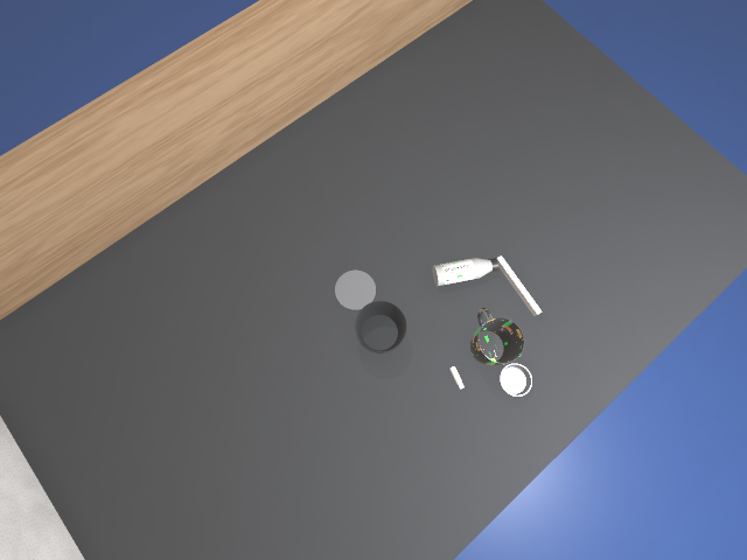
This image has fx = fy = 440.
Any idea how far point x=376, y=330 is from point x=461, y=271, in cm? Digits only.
23

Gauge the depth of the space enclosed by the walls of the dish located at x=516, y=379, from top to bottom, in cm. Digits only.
2

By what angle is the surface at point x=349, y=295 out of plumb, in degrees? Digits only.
90

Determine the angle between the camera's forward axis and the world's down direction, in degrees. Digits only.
16

